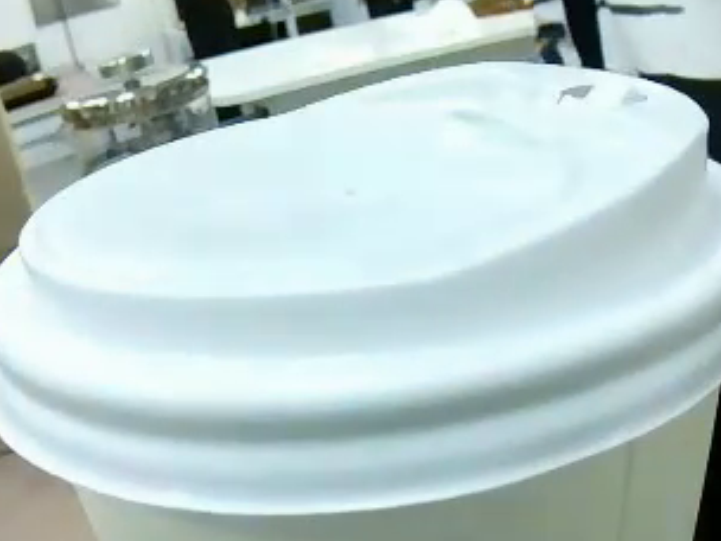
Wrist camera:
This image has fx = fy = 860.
1. Judging from the image, how far is the point at (20, 494) from the point at (352, 459)? (in feet)
1.3 ft.
2. Where along the depth axis is the point at (290, 67), counting from the camera? (in feet)
5.3 ft.
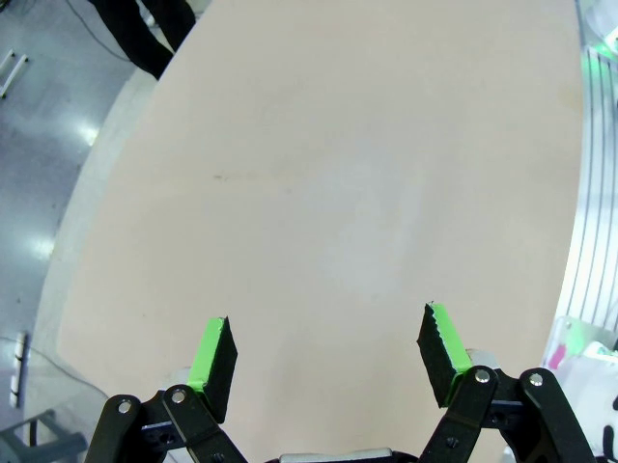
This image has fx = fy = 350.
3. Judging from the image, how far is the point at (336, 226) from the point at (546, 62)? (in feet)
1.3 ft.
4. Where along the depth axis is the point at (546, 62), counting from the camera? (in feet)
1.3 ft.
